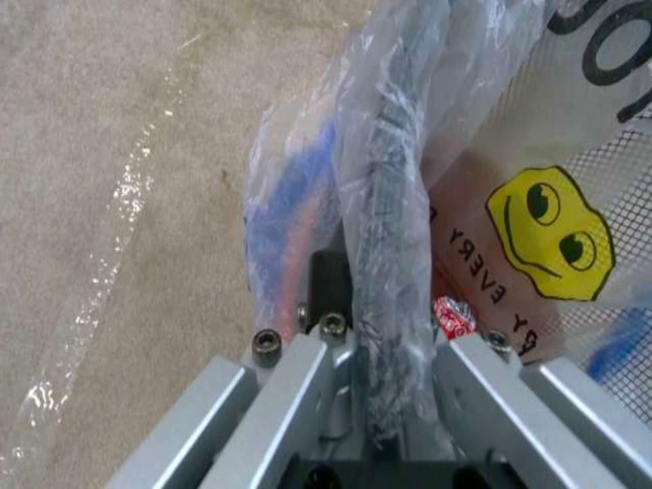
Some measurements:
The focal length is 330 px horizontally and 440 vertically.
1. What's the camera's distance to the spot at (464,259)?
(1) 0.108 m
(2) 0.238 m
2
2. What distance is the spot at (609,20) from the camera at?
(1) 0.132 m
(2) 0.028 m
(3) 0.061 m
1
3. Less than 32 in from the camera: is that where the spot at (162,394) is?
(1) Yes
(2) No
1
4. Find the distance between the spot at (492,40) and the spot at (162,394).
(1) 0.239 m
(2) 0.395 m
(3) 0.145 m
2
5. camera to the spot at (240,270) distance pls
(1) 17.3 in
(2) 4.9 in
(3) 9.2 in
1
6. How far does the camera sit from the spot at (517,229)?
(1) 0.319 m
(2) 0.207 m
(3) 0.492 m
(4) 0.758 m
2
